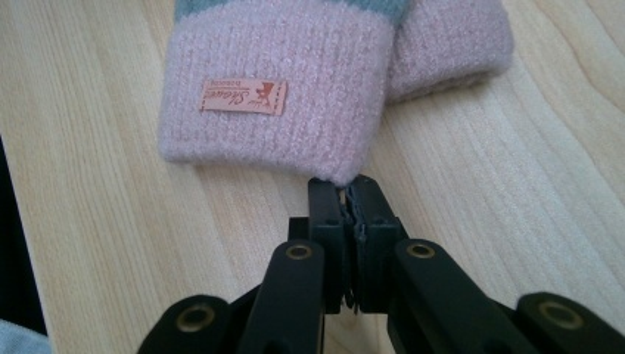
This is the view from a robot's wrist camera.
the depth at the spot at pixel (437, 199), in centimetres?
11.3 cm

Checking: how far is the cuff at (280, 117) from the spot at pixel (394, 168), in centimetres? Answer "None" if you can't see it.
4.5 cm

